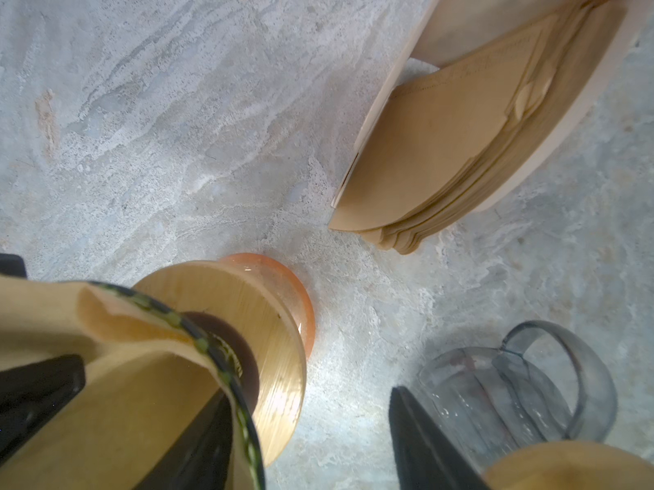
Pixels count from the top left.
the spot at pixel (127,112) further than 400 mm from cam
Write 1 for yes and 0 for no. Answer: 0
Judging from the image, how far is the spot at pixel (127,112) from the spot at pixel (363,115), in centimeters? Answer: Approx. 19.6 cm.
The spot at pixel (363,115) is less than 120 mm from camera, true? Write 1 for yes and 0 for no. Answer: 0
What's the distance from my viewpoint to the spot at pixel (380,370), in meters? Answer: Approx. 0.220 m.
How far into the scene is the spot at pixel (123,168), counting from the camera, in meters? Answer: Approx. 0.227 m.
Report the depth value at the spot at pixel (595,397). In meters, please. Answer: Approx. 0.127 m.
